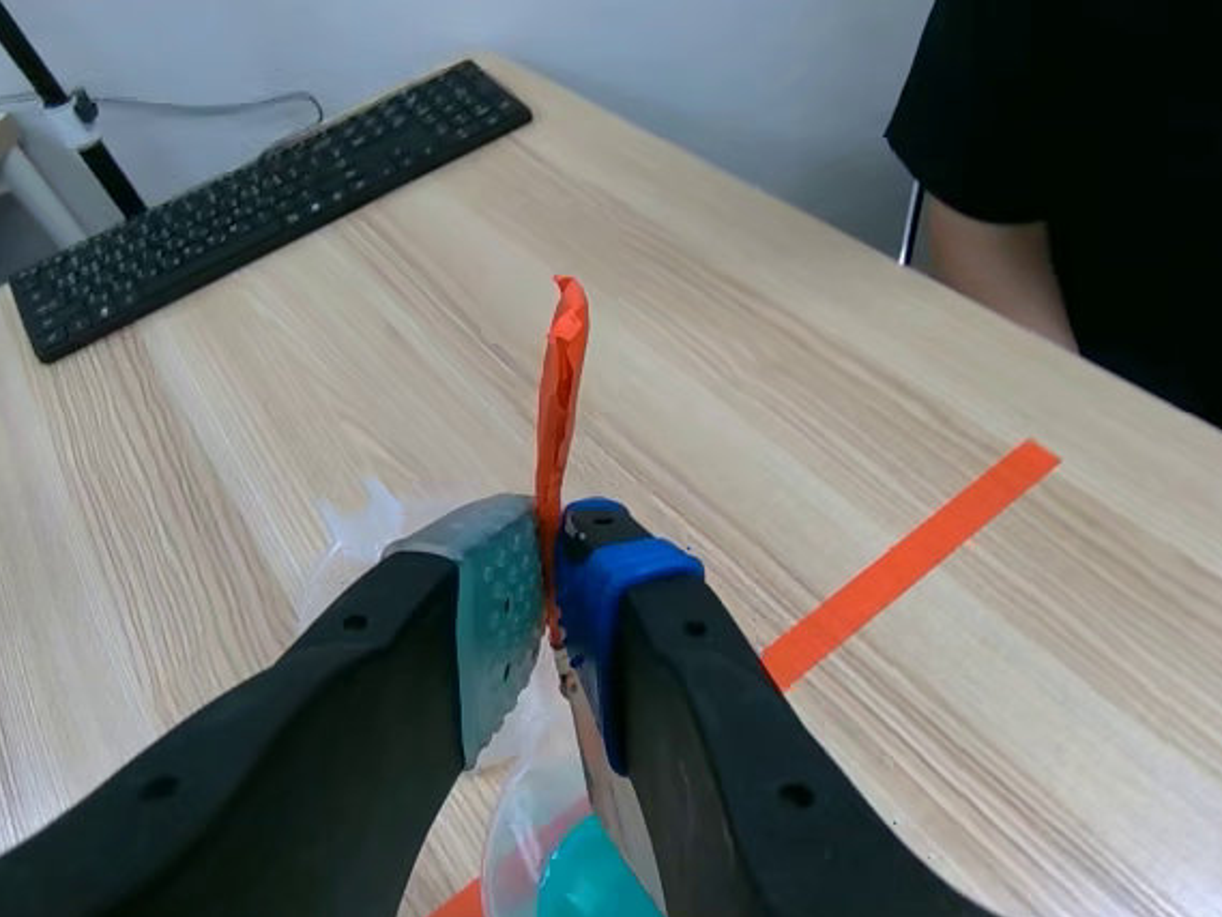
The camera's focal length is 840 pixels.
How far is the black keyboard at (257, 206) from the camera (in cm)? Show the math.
Real size ≈ 41.7 cm
Endpoints: (24, 323), (498, 86)
Apparent size = √((498 - 24)² + (323 - 86)²) = 530 px
Distance from the camera = focal length · real size / apparent size = 840 · 41.7 / 530 = 66.1 cm
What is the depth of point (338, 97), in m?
0.85
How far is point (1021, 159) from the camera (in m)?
0.50
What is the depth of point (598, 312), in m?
0.54
